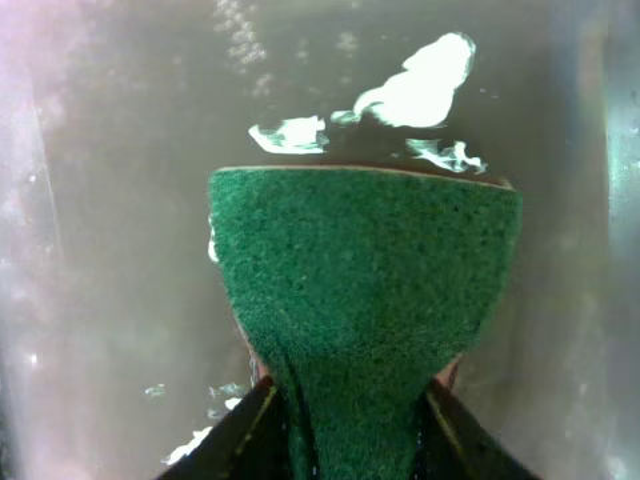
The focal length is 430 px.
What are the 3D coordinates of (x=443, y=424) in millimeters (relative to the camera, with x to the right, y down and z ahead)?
(21, 31, 72)

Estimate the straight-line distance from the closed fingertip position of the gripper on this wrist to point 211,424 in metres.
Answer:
0.044

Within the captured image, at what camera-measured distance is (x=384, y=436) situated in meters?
0.087

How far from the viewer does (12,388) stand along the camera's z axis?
12.4 cm

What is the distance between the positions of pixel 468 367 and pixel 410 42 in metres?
0.078

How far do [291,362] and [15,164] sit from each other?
88mm

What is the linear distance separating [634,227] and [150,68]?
11.9 centimetres

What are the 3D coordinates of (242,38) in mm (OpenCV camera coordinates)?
(-18, -47, 101)

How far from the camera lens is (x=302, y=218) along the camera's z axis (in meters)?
0.084

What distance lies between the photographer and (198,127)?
105mm

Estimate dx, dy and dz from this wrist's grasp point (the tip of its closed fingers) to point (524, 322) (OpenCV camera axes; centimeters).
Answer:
(4.3, -1.5, 0.6)

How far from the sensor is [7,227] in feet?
0.383

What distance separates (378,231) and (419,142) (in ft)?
0.096

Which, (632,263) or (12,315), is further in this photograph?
(12,315)

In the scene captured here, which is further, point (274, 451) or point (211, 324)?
point (211, 324)

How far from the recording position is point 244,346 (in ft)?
0.367

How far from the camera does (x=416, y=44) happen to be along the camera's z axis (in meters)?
0.095

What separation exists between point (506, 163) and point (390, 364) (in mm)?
52

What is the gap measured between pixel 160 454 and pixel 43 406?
0.035 m

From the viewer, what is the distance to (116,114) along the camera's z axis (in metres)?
0.108

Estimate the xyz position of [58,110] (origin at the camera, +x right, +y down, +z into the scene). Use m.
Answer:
(-0.064, -0.032, 0.110)

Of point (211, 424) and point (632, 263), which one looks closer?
point (632, 263)

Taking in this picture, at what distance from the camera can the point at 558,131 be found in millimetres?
93

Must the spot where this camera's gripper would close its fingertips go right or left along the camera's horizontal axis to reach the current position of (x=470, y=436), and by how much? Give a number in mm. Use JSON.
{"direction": "right", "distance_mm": 17}
